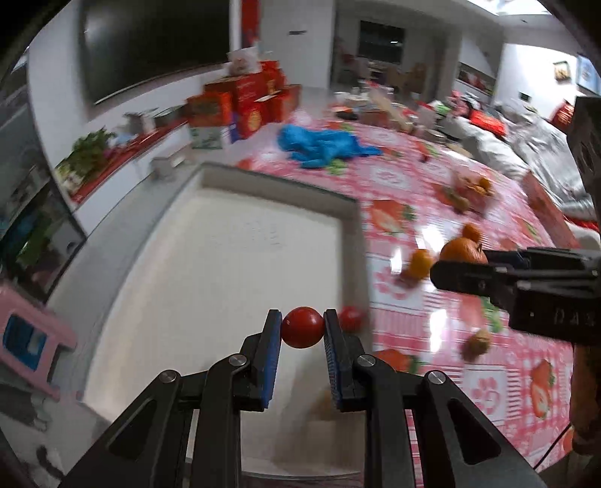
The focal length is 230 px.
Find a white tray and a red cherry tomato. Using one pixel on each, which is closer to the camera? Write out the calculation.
White tray: pixel (243, 244), depth ≈ 23.5 cm
Red cherry tomato: pixel (303, 326), depth ≈ 11.2 cm
Compare the depths: 11.2 < 23.5
Answer: red cherry tomato
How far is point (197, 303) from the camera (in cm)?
18.6
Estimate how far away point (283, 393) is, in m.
0.16
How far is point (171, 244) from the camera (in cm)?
21.3
